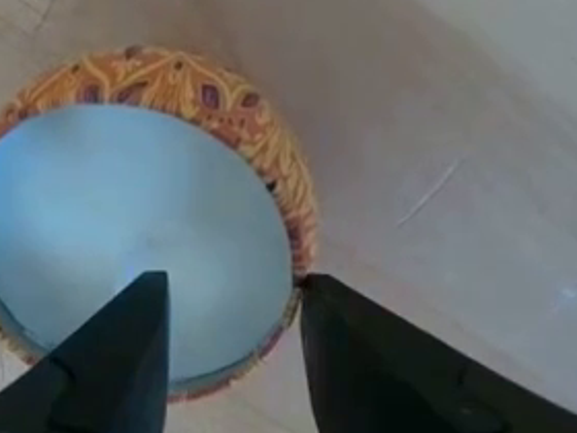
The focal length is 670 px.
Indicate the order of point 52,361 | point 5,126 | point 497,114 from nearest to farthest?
point 52,361 < point 5,126 < point 497,114

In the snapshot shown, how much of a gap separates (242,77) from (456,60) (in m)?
0.039

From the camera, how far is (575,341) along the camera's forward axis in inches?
5.95

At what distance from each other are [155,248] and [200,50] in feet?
0.136

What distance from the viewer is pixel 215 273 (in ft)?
0.356

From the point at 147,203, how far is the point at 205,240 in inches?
0.43

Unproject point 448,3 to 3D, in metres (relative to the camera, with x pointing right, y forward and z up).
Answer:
(0.027, 0.121, 0.038)

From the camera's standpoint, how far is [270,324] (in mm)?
112

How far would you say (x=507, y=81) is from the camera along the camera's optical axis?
127 millimetres

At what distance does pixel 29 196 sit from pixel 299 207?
1.68 inches

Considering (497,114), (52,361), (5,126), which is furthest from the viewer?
(497,114)

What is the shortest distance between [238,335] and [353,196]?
1.59 inches

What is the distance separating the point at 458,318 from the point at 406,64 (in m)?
0.056

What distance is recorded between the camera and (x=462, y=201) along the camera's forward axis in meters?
0.138

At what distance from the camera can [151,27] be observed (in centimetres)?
12.4

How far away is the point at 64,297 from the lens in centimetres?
11.2

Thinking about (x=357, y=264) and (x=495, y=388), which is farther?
(x=357, y=264)

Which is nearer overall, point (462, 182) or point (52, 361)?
point (52, 361)

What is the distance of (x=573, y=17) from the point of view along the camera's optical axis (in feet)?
0.402

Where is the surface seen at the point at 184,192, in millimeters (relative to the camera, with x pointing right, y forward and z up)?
(-16, 103, 4)

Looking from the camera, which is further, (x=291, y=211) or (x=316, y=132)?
(x=316, y=132)

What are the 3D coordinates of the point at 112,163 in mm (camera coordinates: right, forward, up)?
(-27, 100, 8)

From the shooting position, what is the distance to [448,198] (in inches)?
5.42
